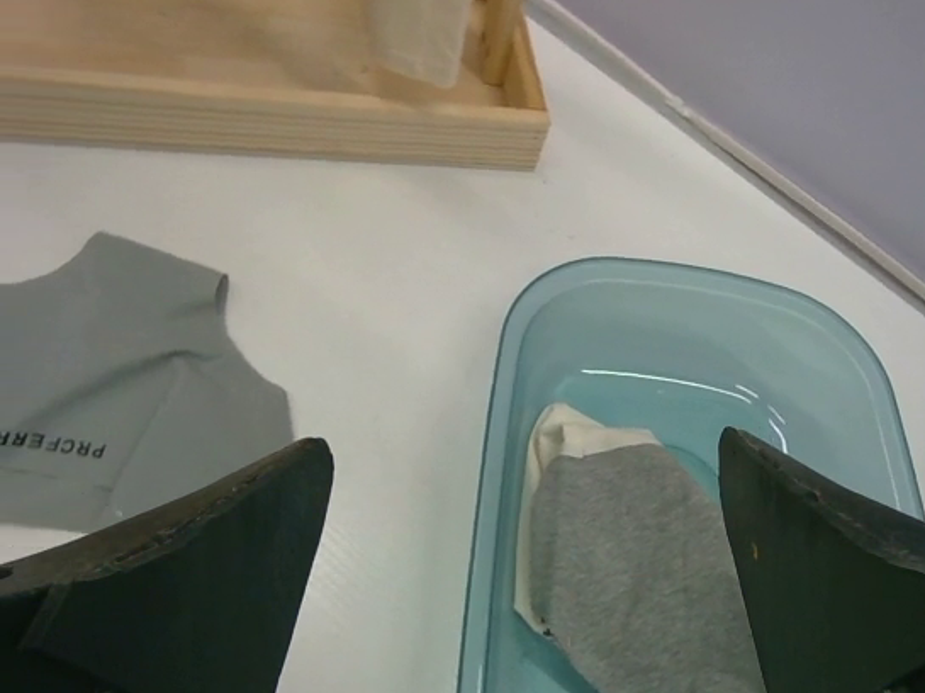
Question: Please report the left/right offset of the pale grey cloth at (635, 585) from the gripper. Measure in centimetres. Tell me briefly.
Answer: Estimate: 5.3 centimetres to the right.

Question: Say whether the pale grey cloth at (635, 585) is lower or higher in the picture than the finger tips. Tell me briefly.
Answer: In the picture, the pale grey cloth at (635, 585) appears lower than the finger tips.

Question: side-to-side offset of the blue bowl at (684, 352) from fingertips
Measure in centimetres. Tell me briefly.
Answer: About 10.2 centimetres to the right, I think.

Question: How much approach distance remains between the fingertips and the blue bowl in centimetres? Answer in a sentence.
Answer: The blue bowl is 22.1 centimetres ahead.

